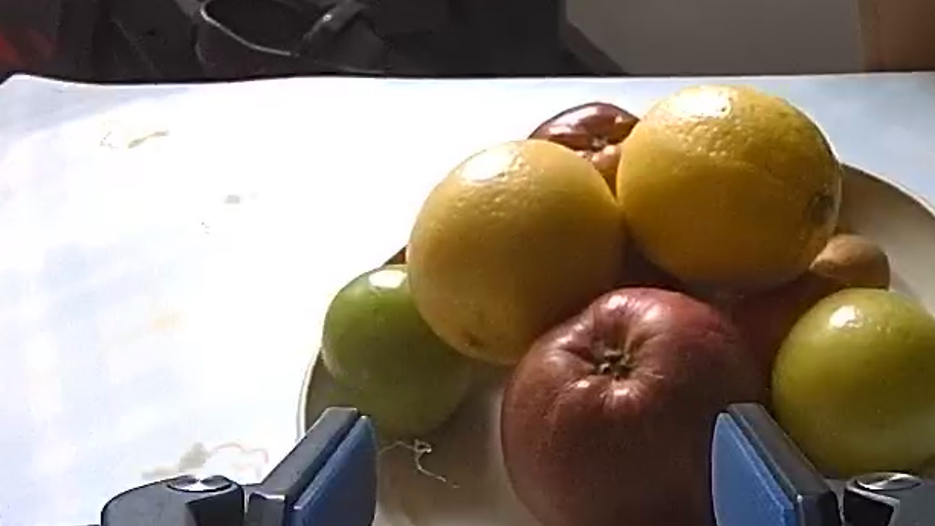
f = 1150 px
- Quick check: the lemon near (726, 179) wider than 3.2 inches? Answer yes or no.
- no
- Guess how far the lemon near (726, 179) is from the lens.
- 10.8 inches
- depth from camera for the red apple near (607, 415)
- 9.8 inches
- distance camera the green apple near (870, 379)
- 9.6 inches
